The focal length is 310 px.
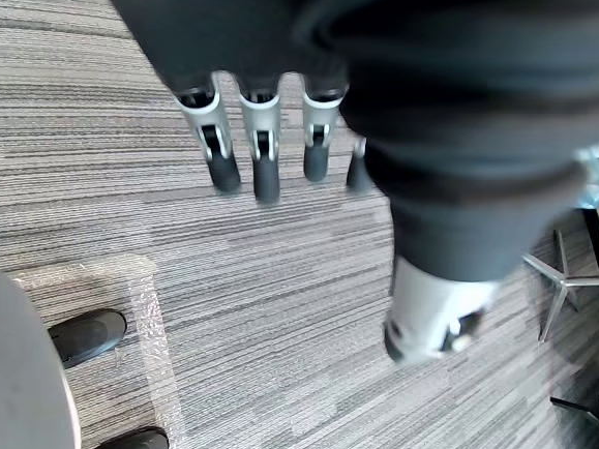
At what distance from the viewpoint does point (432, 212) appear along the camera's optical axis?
0.07 m

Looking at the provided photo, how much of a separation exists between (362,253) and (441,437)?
1.679 feet

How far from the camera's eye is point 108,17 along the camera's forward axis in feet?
1.95

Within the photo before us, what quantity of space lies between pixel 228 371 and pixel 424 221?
0.58m

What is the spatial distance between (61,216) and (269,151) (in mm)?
495

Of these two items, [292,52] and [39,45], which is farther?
[39,45]

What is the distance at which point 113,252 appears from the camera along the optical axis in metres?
0.52

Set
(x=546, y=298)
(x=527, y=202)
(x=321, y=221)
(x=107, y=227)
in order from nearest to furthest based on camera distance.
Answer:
1. (x=527, y=202)
2. (x=107, y=227)
3. (x=321, y=221)
4. (x=546, y=298)

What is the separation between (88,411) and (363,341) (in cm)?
53.8

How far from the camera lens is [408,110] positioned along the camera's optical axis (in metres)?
0.06

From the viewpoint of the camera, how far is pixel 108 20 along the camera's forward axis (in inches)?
23.39

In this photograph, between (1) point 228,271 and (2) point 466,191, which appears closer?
(2) point 466,191

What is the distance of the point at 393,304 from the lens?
0.11m

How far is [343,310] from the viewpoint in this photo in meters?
0.72

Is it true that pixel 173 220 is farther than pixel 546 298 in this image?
No

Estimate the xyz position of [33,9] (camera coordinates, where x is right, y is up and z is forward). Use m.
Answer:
(-0.442, 0.357, 0.535)

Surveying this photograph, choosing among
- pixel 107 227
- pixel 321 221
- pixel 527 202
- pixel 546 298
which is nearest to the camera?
pixel 527 202

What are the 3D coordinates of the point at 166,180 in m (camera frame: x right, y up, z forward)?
(-0.244, 0.080, 0.584)

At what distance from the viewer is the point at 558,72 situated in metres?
0.05

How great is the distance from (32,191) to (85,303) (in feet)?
0.62

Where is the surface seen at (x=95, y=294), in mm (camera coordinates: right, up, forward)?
(-321, -111, 494)

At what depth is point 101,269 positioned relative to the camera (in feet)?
1.66

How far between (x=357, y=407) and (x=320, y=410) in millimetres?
98
